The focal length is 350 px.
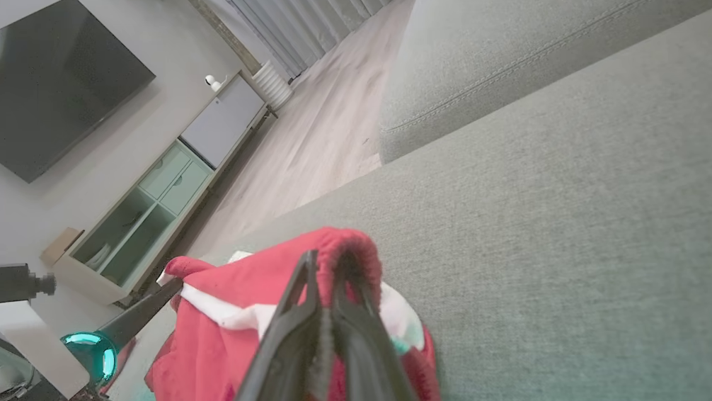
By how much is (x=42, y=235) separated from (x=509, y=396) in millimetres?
2443

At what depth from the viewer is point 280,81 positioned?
3361 millimetres

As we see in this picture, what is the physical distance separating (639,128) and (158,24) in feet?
11.668

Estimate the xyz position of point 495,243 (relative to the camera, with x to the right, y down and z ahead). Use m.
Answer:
(0.066, 0.021, 0.173)

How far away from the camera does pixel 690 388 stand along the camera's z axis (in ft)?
0.312

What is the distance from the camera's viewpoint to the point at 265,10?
3.659 metres

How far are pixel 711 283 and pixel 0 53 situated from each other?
2.876 metres

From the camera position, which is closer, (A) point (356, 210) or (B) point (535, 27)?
(A) point (356, 210)

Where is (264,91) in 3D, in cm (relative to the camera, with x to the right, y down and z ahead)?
(-82.0, -96.3, 314.1)

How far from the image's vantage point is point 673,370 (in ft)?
0.328

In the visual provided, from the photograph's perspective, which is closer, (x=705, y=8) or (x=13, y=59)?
(x=705, y=8)

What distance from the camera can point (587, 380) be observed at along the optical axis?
0.111 m

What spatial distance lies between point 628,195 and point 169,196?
231.6 centimetres

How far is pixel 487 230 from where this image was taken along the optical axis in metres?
0.181

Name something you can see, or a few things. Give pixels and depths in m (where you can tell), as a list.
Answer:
- cabinet (166,198): 2.068 m
- bunched red garment (238,332)
- television (30,83): 1.897 m

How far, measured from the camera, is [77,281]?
170.0cm

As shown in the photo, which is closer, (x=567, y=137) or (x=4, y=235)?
(x=567, y=137)

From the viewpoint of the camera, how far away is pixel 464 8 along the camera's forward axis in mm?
533
